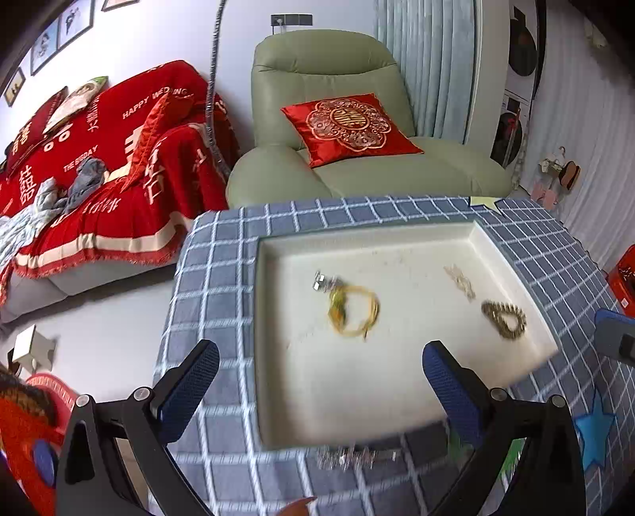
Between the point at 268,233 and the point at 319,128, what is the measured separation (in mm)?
617

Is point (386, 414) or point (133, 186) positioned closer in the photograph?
point (386, 414)

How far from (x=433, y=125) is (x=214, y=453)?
54.78 inches

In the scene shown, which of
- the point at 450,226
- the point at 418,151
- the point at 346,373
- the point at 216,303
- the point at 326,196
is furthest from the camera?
the point at 418,151

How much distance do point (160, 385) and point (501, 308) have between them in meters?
0.291

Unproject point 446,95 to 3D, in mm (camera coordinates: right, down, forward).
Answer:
(592, -826, 810)

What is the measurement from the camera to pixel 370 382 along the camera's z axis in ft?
0.598

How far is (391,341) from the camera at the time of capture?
0.207 meters

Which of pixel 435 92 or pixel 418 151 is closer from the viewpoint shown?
pixel 418 151

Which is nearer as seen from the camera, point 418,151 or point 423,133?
point 418,151

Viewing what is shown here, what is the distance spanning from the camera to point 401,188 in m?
0.598

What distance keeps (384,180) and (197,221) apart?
0.494 m

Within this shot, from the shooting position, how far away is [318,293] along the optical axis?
245 mm

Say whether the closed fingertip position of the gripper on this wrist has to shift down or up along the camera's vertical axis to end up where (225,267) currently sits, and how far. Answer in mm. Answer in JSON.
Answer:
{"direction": "up", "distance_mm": 40}

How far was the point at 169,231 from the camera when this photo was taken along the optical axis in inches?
26.36

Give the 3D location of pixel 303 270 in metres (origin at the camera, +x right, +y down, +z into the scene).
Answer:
(-0.018, -0.001, 0.268)

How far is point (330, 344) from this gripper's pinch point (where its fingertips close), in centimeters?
8.2

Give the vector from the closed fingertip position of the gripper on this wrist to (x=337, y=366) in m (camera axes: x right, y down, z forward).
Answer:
(0.015, 0.044, 0.062)

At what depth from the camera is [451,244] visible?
0.299 m

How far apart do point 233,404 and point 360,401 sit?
10.3 centimetres

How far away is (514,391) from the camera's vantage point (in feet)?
0.521

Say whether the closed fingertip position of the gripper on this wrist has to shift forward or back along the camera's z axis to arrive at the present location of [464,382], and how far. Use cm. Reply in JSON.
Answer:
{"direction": "back", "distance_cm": 5.9}

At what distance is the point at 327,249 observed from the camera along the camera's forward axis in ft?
0.932

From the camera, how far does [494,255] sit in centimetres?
25.6

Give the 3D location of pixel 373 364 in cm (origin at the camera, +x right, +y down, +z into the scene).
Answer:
(4.5, 7.8, 19.2)

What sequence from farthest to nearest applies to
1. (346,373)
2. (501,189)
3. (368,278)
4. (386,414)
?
(501,189), (368,278), (346,373), (386,414)

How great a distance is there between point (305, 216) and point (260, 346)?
21.3 centimetres
